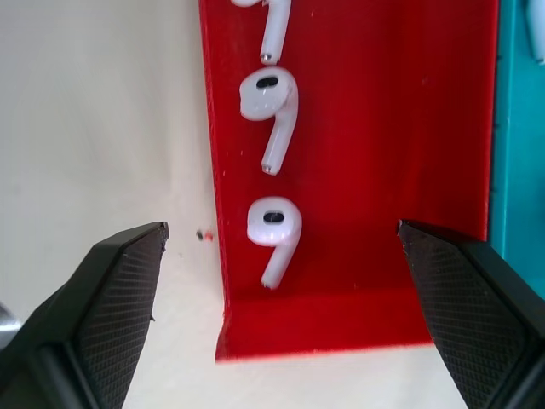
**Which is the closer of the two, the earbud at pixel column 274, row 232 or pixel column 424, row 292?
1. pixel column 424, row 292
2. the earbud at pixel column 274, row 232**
1

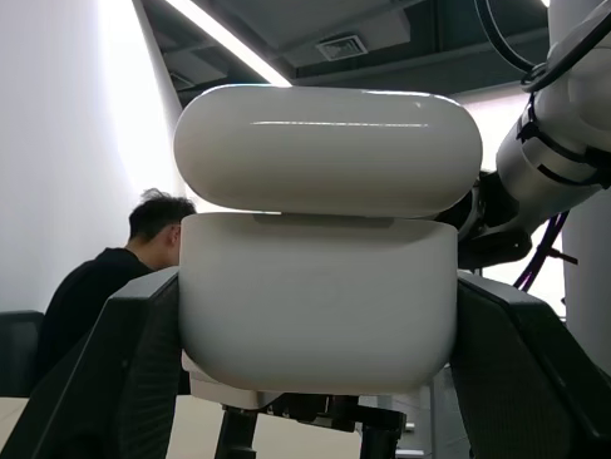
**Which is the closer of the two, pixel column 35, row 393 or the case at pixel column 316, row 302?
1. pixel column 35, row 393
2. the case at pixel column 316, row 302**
1

